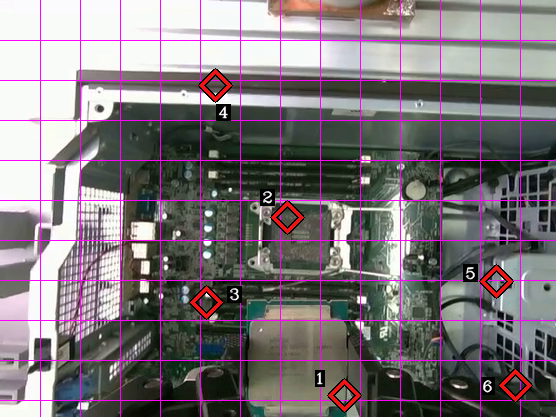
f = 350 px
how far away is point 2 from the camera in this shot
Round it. 0.35 meters
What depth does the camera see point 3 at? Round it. 0.35 meters
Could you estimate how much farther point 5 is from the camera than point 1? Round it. 0.12 meters
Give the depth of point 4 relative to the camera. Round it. 0.20 meters
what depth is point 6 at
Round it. 0.28 meters
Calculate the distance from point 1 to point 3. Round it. 0.22 meters
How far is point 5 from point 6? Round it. 0.09 meters
